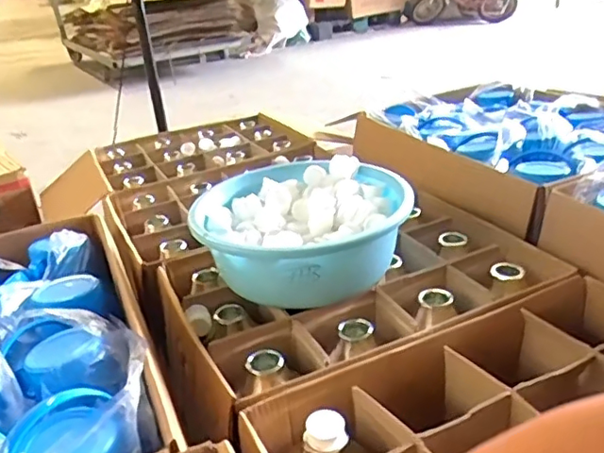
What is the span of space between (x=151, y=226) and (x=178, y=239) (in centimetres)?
12.0

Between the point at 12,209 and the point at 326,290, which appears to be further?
the point at 12,209

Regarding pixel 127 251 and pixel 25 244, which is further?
pixel 127 251

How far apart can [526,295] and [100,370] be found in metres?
0.617

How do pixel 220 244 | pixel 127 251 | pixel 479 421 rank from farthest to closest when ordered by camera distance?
pixel 127 251 → pixel 220 244 → pixel 479 421

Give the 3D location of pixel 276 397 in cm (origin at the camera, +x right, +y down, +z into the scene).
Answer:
(-3.2, 21.6, 73.6)

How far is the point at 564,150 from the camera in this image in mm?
1290

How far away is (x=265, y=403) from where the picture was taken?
734 mm

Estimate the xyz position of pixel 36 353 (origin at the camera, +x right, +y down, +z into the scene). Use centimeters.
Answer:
(-35.6, 17.0, 78.1)

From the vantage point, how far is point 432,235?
1124 mm

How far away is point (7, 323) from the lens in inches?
32.95

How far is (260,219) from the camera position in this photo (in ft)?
3.299

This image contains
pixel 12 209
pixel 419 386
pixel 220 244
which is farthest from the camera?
pixel 12 209

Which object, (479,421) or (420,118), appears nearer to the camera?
(479,421)

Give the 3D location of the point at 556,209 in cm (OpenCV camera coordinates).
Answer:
(42.2, -2.7, 96.7)

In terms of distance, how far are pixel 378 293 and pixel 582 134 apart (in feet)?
2.337

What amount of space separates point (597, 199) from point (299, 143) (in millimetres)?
840

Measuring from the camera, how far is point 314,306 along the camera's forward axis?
0.913 m

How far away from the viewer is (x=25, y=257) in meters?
1.033

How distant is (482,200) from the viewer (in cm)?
118.1

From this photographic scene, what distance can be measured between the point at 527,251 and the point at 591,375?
317 millimetres

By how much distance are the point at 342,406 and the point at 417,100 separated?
3.526 feet

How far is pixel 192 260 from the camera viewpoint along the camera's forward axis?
1090 mm
